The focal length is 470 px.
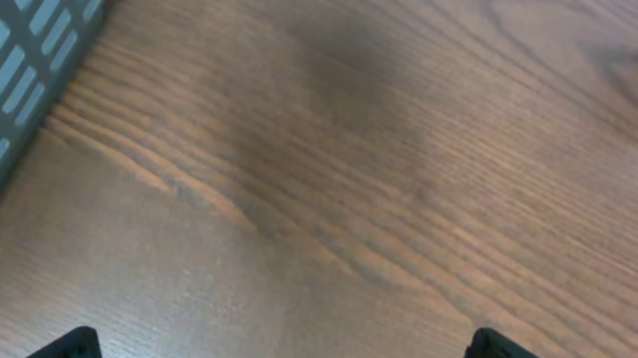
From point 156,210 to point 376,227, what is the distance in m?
0.148

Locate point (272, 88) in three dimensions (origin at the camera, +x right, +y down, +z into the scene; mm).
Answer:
(-34, -64, 335)

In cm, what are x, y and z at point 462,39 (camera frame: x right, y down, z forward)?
(11.3, -11.0, 38.2)

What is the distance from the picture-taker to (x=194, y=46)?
329 millimetres

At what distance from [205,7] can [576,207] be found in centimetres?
31.5

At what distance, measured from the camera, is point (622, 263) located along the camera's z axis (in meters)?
0.366

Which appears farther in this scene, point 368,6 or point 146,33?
point 368,6

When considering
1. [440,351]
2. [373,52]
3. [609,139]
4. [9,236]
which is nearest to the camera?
[9,236]

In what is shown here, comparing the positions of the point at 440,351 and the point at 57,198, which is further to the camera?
the point at 440,351

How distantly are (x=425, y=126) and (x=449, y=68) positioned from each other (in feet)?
0.177

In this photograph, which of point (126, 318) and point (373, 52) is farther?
point (373, 52)

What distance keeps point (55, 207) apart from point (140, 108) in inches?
3.31

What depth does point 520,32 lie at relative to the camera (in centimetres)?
39.6

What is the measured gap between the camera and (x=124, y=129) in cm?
30.4

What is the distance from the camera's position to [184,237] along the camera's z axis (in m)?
0.297

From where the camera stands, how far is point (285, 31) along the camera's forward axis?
349mm

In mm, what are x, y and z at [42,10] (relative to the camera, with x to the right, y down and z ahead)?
(-129, -79, 209)

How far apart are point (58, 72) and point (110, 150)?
0.192ft

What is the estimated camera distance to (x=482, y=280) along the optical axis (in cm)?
33.7

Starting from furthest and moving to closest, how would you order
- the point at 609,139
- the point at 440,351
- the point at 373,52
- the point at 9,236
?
the point at 609,139, the point at 373,52, the point at 440,351, the point at 9,236

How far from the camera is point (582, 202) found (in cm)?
37.1

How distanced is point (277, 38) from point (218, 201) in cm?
12.9

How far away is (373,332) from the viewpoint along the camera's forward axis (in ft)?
1.021
